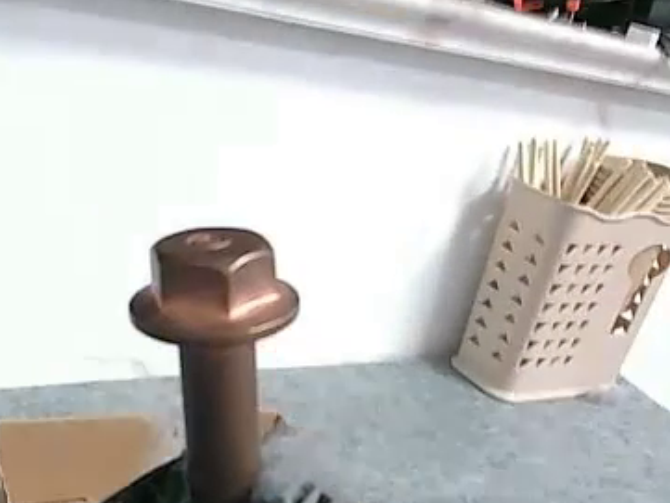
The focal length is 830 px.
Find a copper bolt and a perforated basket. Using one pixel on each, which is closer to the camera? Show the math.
Copper bolt: pixel (216, 297), depth ≈ 10.8 cm
Perforated basket: pixel (574, 273), depth ≈ 62.6 cm
Compare the depths: 10.8 < 62.6
Answer: copper bolt
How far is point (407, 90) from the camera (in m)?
0.560
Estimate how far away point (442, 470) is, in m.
0.550
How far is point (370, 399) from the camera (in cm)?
61.9
